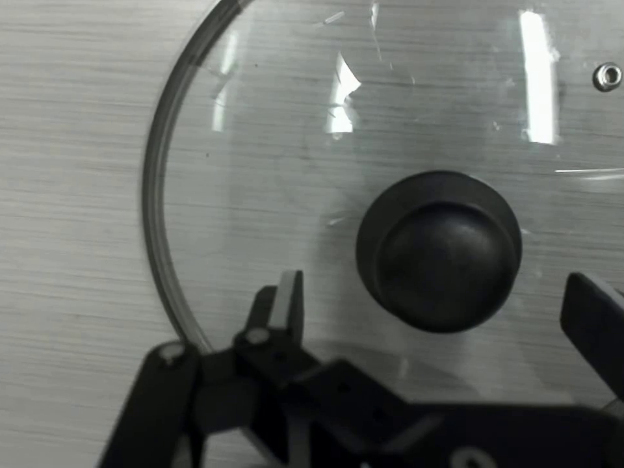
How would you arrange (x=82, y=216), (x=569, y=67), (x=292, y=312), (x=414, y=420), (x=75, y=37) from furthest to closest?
(x=82, y=216) > (x=75, y=37) > (x=569, y=67) > (x=292, y=312) > (x=414, y=420)

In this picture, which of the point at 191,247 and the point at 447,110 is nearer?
the point at 447,110

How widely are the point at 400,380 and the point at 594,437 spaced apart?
0.484 ft

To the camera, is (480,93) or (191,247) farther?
(191,247)

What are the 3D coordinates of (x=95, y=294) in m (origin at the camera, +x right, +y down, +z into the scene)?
(-0.104, 0.029, 0.238)

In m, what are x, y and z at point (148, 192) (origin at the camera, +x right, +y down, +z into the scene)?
(-0.073, -0.019, 0.220)

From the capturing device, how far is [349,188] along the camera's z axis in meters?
0.207

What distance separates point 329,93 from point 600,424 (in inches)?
6.00

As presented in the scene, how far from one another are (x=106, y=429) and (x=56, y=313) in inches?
2.65

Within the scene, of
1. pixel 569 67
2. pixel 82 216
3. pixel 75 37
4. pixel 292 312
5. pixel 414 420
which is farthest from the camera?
pixel 82 216

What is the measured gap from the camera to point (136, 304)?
0.237 m

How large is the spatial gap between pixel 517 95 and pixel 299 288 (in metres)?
0.118

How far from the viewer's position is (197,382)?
105 mm

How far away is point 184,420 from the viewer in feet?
0.301

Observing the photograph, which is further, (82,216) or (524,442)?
(82,216)

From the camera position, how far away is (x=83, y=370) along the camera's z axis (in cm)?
25.0

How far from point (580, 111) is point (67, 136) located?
21.9cm

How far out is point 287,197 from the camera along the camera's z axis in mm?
212

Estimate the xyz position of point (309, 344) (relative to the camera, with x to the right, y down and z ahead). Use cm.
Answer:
(-0.1, 5.3, 22.9)

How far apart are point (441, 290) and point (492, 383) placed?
0.095 m

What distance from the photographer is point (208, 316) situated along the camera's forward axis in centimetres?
23.3

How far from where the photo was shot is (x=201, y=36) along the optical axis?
20.0 centimetres

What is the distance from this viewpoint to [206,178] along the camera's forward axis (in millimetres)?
216
